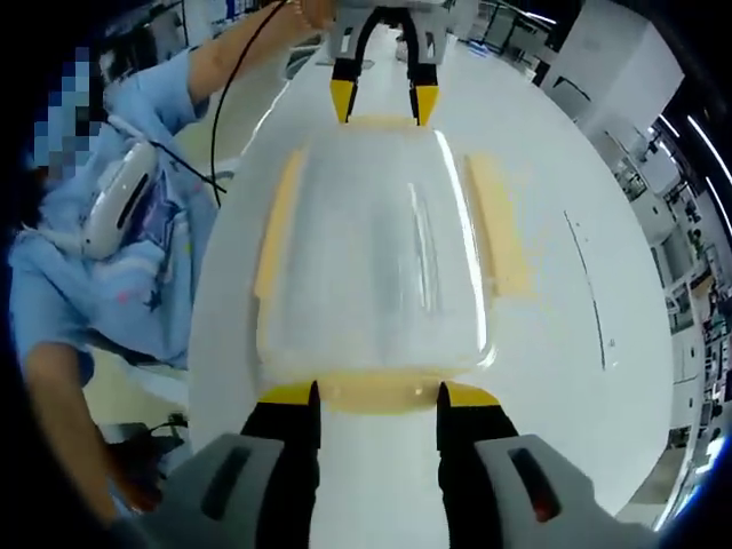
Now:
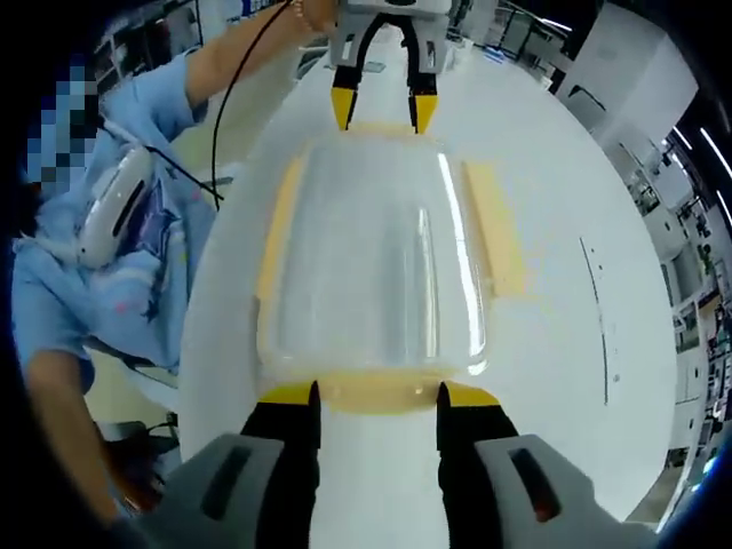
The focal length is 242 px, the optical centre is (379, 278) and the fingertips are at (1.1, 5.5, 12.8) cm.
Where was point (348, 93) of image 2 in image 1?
[348, 85]
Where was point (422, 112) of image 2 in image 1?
[424, 103]
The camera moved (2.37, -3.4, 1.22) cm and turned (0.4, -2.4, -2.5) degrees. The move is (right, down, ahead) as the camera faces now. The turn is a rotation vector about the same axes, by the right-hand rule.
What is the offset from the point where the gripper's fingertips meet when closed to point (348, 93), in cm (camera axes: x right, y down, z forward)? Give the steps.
Same point in image 1: (348, 85)
Lens distortion: too large to triangulate
Estimated depth ≈ 16.6 cm
Right of the camera ≈ -2.8 cm
Down from the camera ≈ -16.4 cm
From the fingertips = (right, down, depth) - fingertips = (-2.8, -16.4, 16.6) - (1.1, 5.5, 12.8) = (-3.9, -21.9, 3.8) cm
Would the fingertips close on that exact spot? no
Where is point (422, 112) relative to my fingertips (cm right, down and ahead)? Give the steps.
Same point in image 1: (424, 103)
Lens distortion: too large to triangulate
Estimated depth ≈ 18.0 cm
Right of the camera ≈ 3.9 cm
Down from the camera ≈ -15.2 cm
From the fingertips = (right, down, depth) - fingertips = (3.9, -15.2, 18.0) - (1.1, 5.5, 12.8) = (2.8, -20.7, 5.2) cm
Would the fingertips close on that exact spot? no
